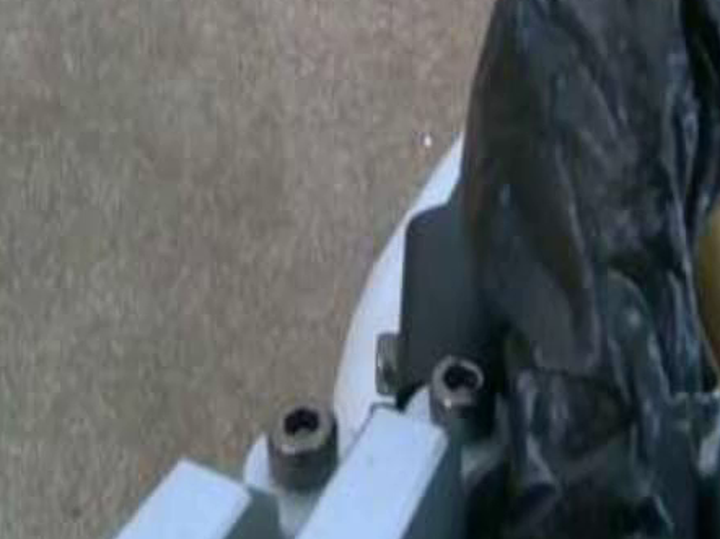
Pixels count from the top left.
Question: camera to point 241,61 distance pls
Report lengths in m. Leave out the unit.
Answer: 0.451

Question: Give me the depth of point 188,293. Report lengths in m. Leave out the unit.
Answer: 0.418

Question: How far is point 131,67 to point 0,471? Report lengths in m. Leave out the unit.
Answer: 0.159

Question: quick q: point 149,54 under 0.7 metres from the cam? (Y/N)
Answer: Y

Question: How far from the camera would you say point 25,359 is? Report lengths in m. Leave out the unit.
Answer: 0.383

Question: What is the depth value of point 0,471? Report lengths in m. Leave out the unit.
Answer: 0.372

Question: How far is point 307,52 to point 25,359? Report lengths in m. Leave out the unit.
Answer: 0.194

Question: distance camera point 131,67
Report lengths in m. Leave out the unit.
Answer: 0.425

